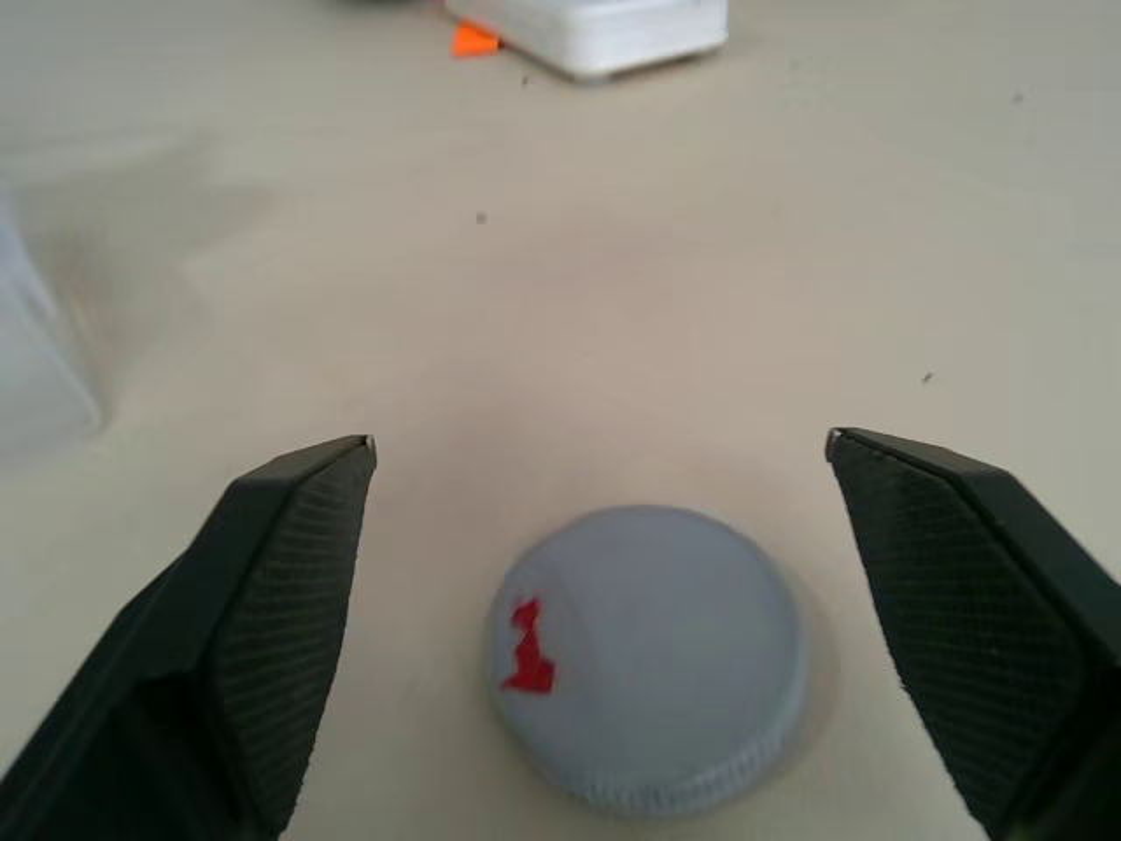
Question: How wide does the hand have to open to take the lid in mm?
Answer: 53 mm

Question: How far off is the lid from whoever took this picture in mm?
Answer: 113 mm

